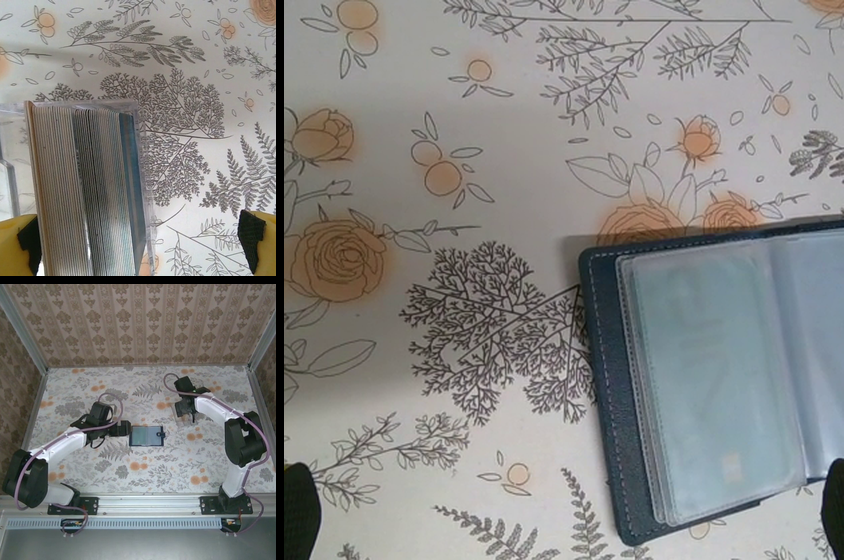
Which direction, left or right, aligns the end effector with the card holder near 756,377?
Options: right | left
right
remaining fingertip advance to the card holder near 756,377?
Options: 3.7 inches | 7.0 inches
3.7 inches
